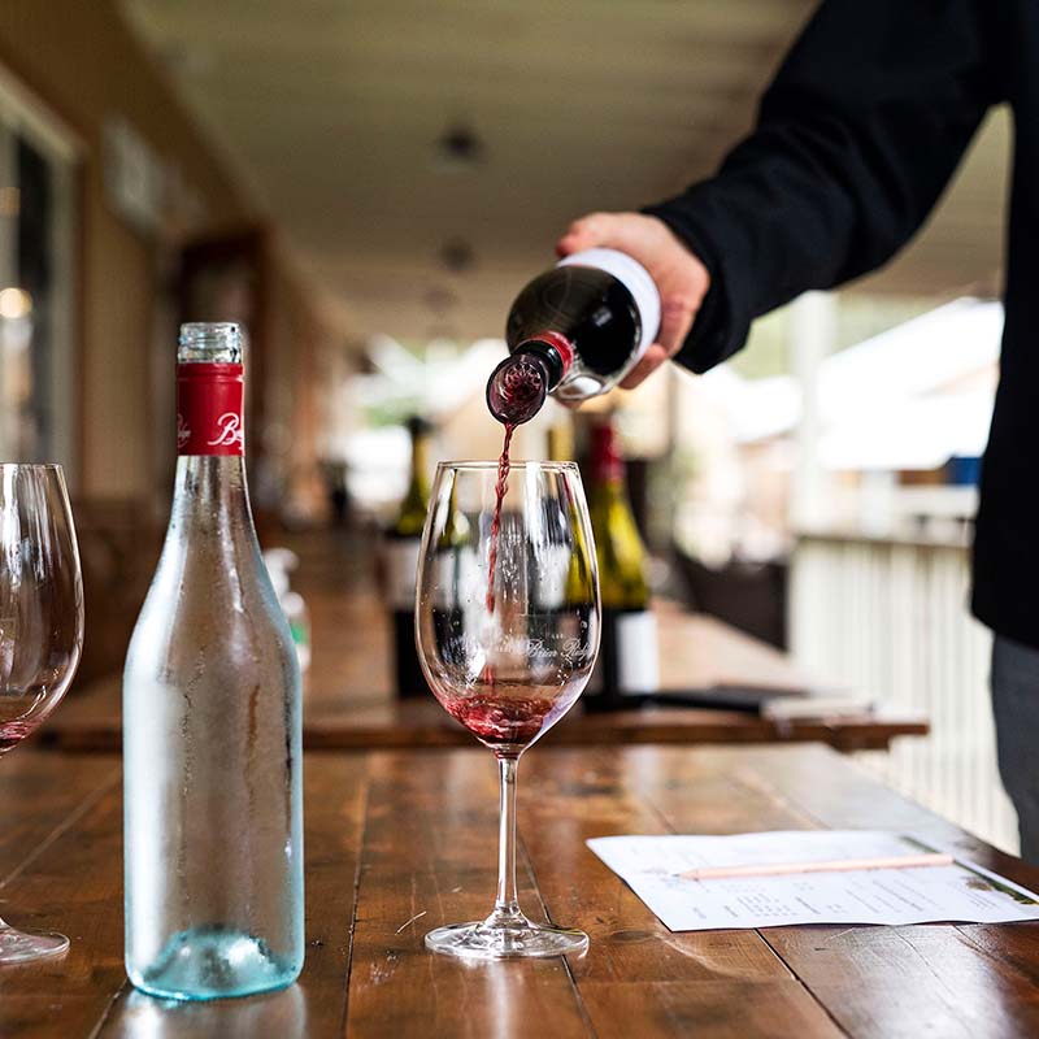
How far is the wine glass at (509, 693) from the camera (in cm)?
67.3
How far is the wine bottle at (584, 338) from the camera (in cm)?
93.1
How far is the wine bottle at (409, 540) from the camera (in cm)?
188.0
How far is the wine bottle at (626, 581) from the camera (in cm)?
166.2
